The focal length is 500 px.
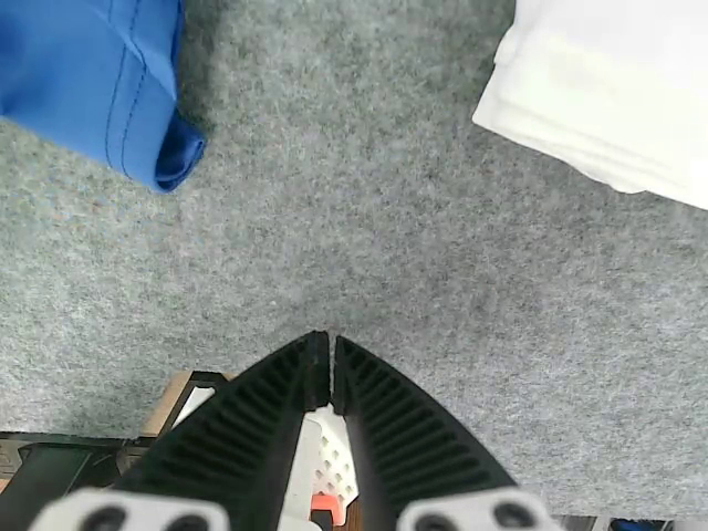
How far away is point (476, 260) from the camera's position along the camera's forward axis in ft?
0.665

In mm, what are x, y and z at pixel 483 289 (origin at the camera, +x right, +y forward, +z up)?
(50, 209, -10)

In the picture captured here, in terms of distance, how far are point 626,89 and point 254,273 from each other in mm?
150

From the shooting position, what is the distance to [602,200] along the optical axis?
0.187 metres

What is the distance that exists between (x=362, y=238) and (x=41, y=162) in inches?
5.00

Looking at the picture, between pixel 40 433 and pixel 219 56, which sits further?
pixel 40 433

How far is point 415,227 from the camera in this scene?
19.7 cm

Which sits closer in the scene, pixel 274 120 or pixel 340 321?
pixel 274 120

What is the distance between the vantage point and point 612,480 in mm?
266

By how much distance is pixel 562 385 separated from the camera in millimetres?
234

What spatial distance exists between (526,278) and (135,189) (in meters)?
0.160

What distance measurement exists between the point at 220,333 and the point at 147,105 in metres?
0.109

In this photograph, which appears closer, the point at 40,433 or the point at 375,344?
the point at 375,344

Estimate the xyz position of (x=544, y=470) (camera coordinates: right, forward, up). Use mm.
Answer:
(95, 265, -108)

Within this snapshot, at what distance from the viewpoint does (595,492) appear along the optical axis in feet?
0.892

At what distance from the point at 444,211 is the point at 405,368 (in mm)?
82

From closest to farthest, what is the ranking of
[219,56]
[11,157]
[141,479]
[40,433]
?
[141,479] < [219,56] < [11,157] < [40,433]

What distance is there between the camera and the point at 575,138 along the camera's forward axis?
151mm

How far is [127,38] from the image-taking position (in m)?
0.147

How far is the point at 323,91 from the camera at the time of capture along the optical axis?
0.567 feet

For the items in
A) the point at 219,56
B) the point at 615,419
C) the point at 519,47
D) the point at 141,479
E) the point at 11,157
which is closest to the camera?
the point at 141,479

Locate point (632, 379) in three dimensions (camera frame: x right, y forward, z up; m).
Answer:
(0.123, 0.230, -0.052)
